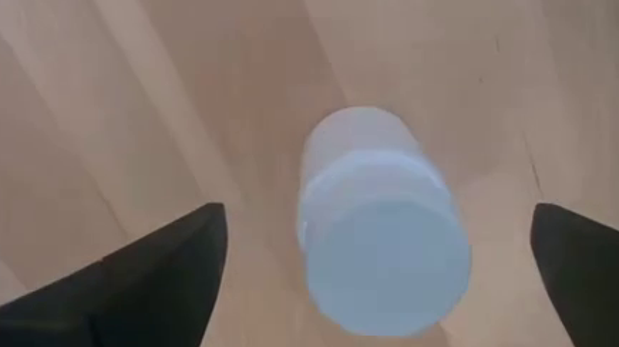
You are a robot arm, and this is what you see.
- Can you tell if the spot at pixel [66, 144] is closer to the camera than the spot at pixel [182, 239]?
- No.
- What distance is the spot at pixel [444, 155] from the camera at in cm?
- 16.1 cm.
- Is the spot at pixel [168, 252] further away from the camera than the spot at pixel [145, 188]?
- No.
